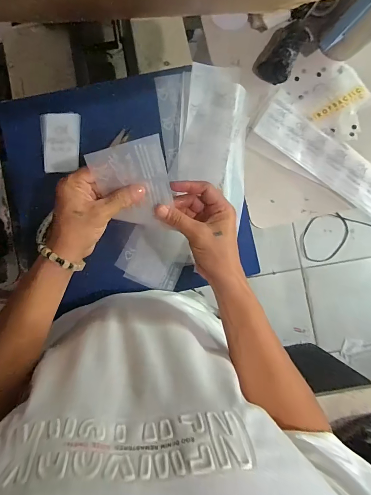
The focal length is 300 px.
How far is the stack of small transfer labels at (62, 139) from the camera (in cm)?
49.6
